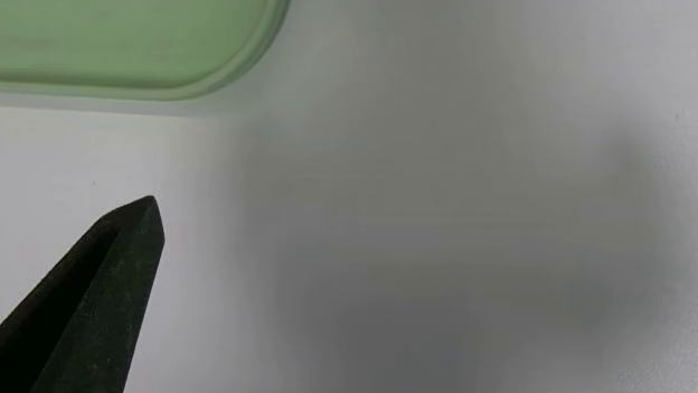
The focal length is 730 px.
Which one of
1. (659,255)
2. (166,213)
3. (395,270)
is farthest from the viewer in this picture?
(166,213)

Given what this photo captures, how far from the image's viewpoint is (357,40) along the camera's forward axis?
202mm

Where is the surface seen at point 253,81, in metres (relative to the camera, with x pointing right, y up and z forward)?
(-0.027, 0.032, 0.211)

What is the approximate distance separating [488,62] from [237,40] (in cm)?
7.1

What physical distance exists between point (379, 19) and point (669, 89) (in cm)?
7.7

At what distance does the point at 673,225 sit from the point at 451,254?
0.056m

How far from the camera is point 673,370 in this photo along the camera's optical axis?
0.574 feet

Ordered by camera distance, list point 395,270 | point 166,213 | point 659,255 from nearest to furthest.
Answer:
point 659,255, point 395,270, point 166,213

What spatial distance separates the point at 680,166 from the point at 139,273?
13.2 centimetres

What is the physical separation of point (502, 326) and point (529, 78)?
0.064 metres

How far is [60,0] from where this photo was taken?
22.9 centimetres

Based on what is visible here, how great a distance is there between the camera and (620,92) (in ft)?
0.593

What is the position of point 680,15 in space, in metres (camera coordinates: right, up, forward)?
(0.081, 0.044, 0.177)

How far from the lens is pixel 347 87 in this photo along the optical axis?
20.2cm

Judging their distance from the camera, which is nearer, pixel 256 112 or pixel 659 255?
pixel 659 255

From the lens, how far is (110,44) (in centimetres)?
22.3

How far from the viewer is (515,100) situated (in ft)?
0.619

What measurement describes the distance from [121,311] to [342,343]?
4.24 inches

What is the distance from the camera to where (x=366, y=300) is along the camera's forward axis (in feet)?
0.655

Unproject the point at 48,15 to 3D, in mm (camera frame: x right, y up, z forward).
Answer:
(-92, 55, 230)

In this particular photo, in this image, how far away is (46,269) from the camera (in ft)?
0.762

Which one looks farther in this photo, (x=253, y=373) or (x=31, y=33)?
(x=31, y=33)
